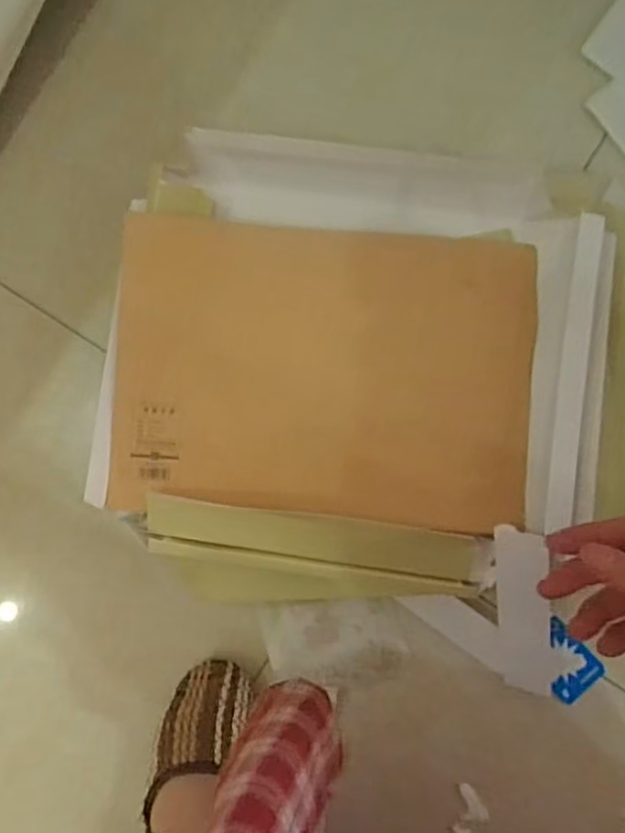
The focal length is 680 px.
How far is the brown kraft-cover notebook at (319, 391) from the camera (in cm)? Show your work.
Opposite edges: (113, 372), (531, 372)
True span ≈ 28.8 cm
Apparent span = 531 - 113 = 418 px
Distance = focal length · true span / apparent span = 680 · 28.8 / 418 = 46.9 cm
